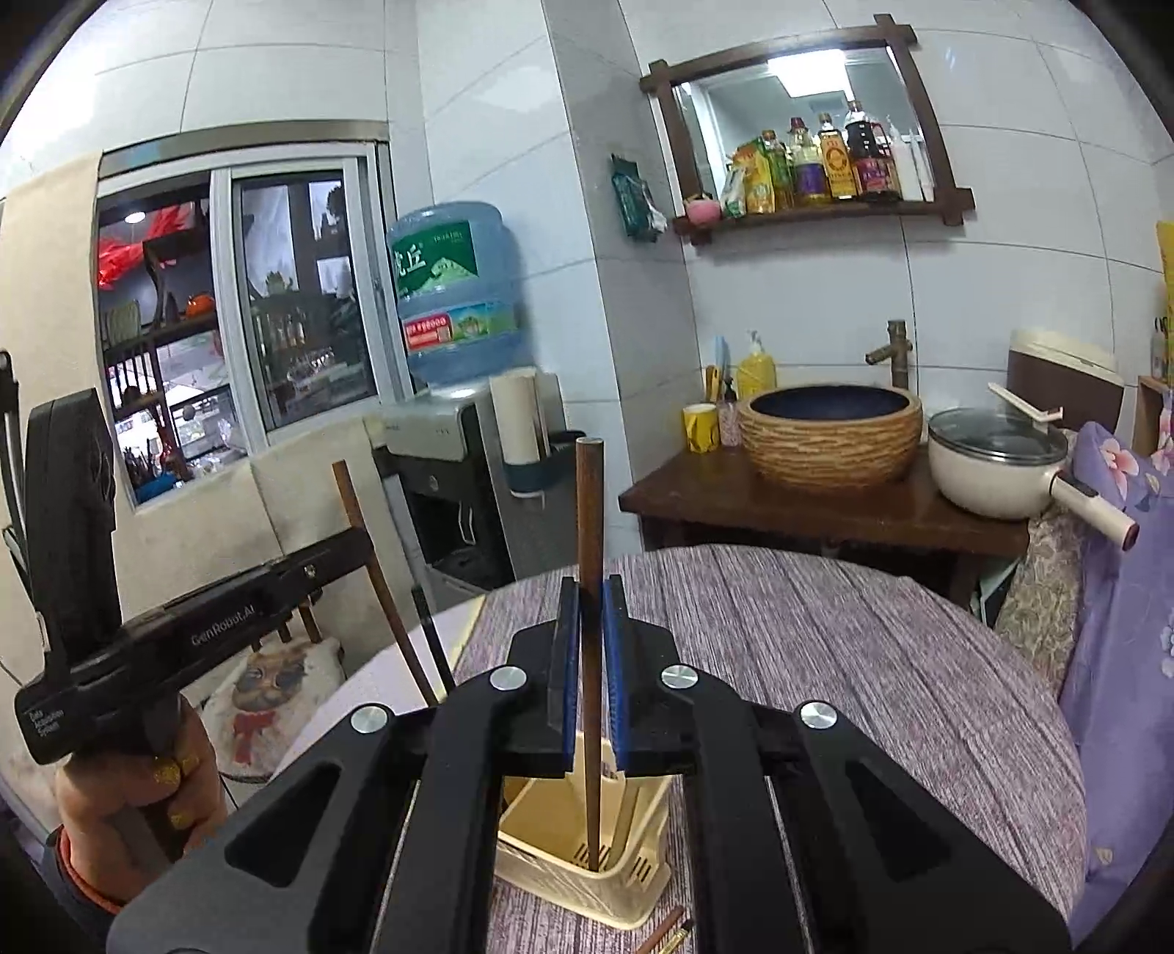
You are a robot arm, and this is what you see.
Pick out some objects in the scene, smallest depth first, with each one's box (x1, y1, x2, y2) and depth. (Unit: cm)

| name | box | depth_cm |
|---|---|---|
| glass sauce bottle | [845, 100, 900, 200] | 62.4 |
| woven basin sink | [739, 384, 922, 492] | 64.1 |
| glass sauce bottle | [819, 113, 858, 200] | 70.4 |
| glass sauce bottle | [790, 117, 831, 205] | 74.7 |
| glass sauce bottle | [761, 129, 795, 211] | 76.7 |
| bronze faucet | [865, 321, 913, 390] | 77.1 |
| blue water jug | [387, 202, 532, 387] | 78.1 |
| paper towel roll | [489, 367, 548, 465] | 81.0 |
| yellow soap bottle | [736, 331, 777, 400] | 102.2 |
| yellow mug | [682, 403, 720, 454] | 104.8 |

